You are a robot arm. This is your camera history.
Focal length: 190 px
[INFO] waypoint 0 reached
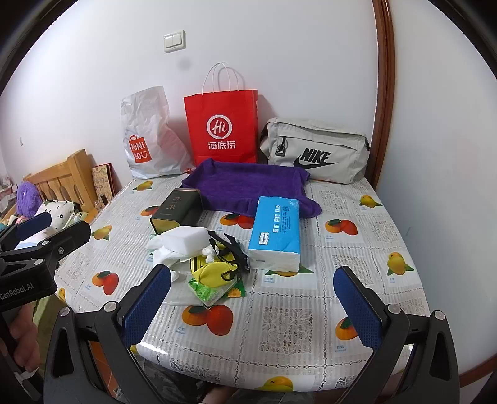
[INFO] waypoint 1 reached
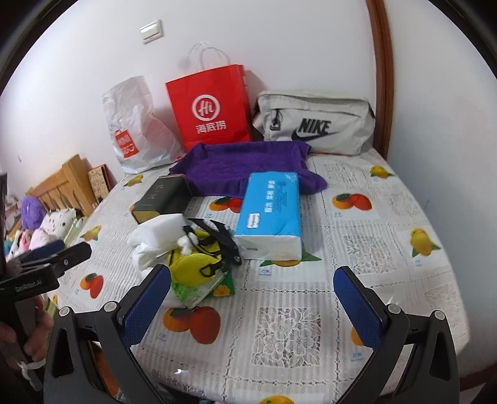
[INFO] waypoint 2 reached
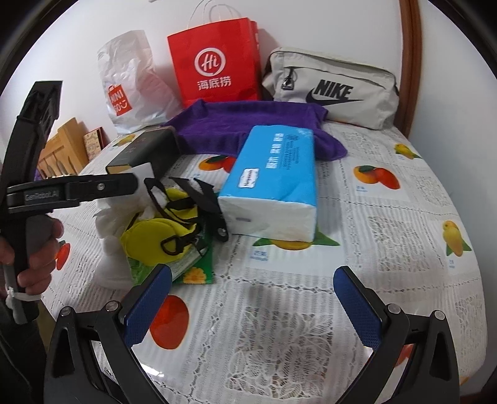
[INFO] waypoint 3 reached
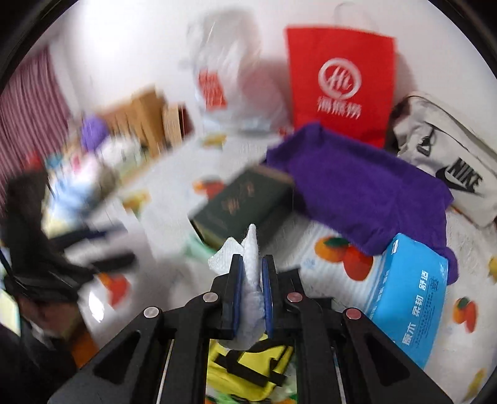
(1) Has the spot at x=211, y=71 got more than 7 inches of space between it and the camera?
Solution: yep
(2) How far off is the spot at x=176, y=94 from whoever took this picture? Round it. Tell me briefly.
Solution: I'd say 28 inches.
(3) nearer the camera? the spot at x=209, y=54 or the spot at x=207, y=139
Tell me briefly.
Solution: The spot at x=209, y=54 is closer.
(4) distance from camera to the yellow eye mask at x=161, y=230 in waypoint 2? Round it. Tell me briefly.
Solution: About 5 inches from the camera.
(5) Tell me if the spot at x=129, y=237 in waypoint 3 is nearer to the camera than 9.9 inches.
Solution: yep
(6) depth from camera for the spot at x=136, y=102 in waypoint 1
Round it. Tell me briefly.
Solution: Close to 17 inches.
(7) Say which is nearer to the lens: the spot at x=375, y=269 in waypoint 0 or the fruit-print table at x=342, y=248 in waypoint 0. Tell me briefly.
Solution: The spot at x=375, y=269 in waypoint 0 is nearer the lens.
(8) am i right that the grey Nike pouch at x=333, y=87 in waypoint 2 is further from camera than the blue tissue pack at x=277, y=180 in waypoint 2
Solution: yep
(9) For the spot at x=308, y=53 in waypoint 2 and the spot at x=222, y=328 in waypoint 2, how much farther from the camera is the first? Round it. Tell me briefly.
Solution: Looks like 8 inches.
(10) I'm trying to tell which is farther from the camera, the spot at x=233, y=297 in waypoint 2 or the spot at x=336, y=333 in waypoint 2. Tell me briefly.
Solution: The spot at x=233, y=297 in waypoint 2, it's more distant.
